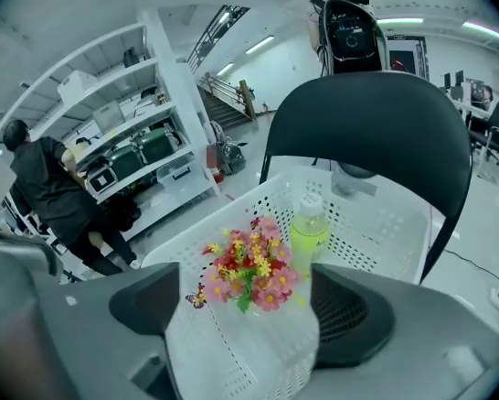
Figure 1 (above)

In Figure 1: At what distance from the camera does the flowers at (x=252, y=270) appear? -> The flowers at (x=252, y=270) sits about 19.4 cm away.
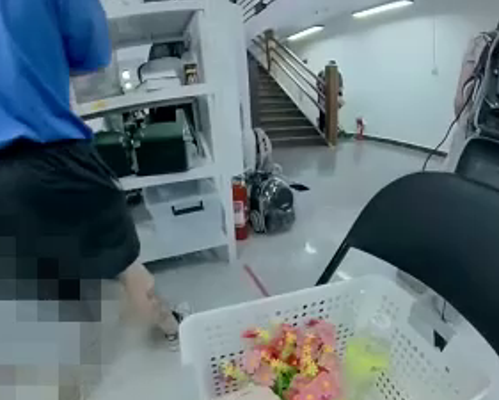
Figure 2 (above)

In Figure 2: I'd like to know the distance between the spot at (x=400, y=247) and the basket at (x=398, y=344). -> ~16.0 cm
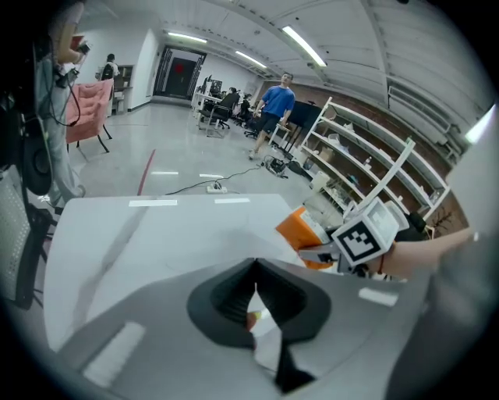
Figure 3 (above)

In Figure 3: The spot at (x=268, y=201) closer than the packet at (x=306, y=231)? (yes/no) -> no
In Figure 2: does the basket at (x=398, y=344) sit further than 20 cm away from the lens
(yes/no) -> yes
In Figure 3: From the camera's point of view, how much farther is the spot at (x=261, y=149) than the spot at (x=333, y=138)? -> by 77.3 cm
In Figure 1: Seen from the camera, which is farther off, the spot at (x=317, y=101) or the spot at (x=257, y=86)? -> The spot at (x=257, y=86) is deeper.
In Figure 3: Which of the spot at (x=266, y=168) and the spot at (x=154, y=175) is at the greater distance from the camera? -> The spot at (x=266, y=168) is the farther one.
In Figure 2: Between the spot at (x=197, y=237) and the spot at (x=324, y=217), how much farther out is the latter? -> Roughly 71.2 cm.
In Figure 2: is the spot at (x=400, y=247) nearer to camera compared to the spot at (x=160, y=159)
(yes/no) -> yes
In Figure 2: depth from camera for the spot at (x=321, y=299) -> Roughly 38.9 cm.
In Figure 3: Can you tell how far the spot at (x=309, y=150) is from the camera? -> Estimated at 257.6 cm.
